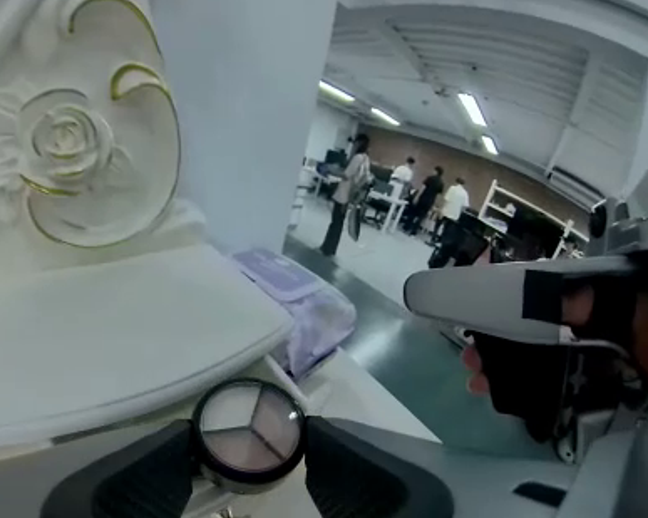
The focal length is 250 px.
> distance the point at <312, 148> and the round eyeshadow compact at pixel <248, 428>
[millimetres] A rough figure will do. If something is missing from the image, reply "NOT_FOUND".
That's roughly 4773 millimeters.
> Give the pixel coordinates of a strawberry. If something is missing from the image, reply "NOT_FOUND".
NOT_FOUND
